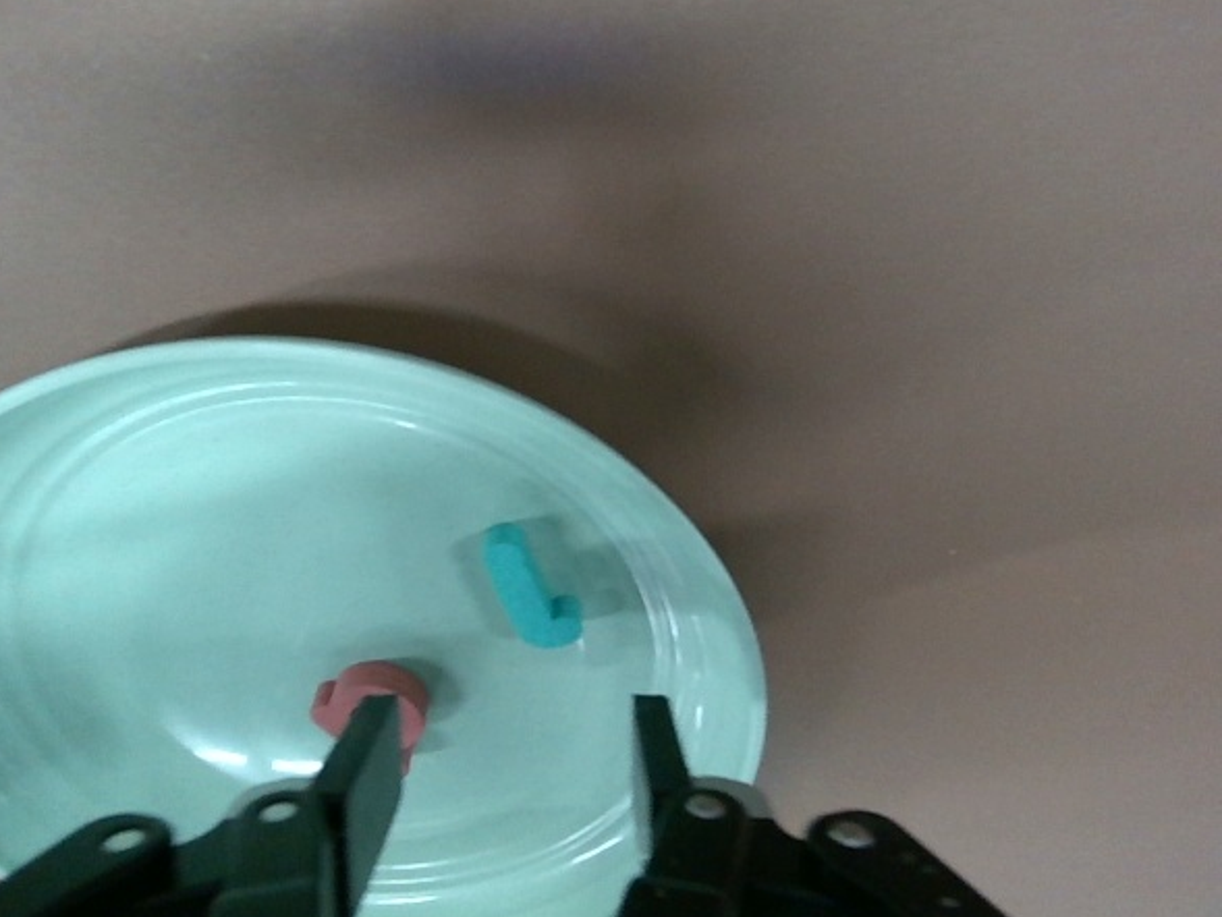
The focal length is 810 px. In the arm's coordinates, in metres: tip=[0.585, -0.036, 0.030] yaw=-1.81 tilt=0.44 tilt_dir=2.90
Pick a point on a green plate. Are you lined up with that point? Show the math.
Green plate: pixel (154, 540)
Going straight down, the gripper lands at: (519, 633)
Error right in the picture ≈ -0.080 m
Error up in the picture ≈ 0.029 m
Picture right, in the arm's axes = (cos(yaw), sin(yaw)) = (cos(-1.81), sin(-1.81)) = (-0.237, -0.972)
Picture up, in the arm's axes = (-sin(yaw), cos(yaw)) = (0.972, -0.237)
Move = error right * picture right + error up * picture up = -0.080 * (-0.237, -0.972) + 0.029 * (0.972, -0.237) = (0.047, 0.071) m
New position = tip + move = (0.585, -0.036) + (0.047, 0.071) = (0.632, 0.035) m
Distance to move = sqrt(0.047^2 + 0.071^2) = 0.085 m
Lined up (within 0.02 m)? 0.085 >= 0.02, so no
